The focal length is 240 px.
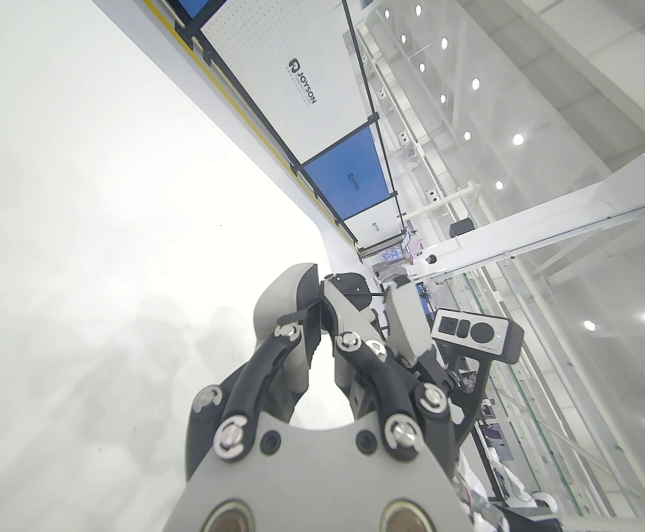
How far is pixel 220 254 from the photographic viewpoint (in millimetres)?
301

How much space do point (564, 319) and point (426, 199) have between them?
2.911 meters

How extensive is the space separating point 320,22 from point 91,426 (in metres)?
2.303

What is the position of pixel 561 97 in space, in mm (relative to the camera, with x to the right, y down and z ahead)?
(2806, -2100, 2440)

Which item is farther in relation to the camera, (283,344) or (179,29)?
(179,29)

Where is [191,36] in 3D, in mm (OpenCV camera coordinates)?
(-844, -1644, 1481)

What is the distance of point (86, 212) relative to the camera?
0.178 m

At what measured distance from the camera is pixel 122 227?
19.9 cm

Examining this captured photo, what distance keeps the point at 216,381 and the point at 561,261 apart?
4731mm

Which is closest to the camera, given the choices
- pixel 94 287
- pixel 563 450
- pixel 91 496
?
pixel 91 496

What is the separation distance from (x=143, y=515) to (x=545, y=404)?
233.06 inches

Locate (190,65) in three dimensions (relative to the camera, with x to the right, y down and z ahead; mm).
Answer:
(-814, -1385, 1436)

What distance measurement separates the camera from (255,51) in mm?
1591

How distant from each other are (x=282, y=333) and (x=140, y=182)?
244 millimetres

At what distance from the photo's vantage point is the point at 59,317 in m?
0.143

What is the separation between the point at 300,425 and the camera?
1.066 ft

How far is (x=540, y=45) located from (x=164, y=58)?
3.922 m

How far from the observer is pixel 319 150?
2350 millimetres

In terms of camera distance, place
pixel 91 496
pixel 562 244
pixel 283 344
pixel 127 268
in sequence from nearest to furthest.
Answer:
pixel 283 344
pixel 91 496
pixel 127 268
pixel 562 244

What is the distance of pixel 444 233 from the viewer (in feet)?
13.876

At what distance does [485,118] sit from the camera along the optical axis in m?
3.537

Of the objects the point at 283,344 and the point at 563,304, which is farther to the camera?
the point at 563,304

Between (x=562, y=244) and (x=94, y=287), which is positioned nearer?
(x=94, y=287)
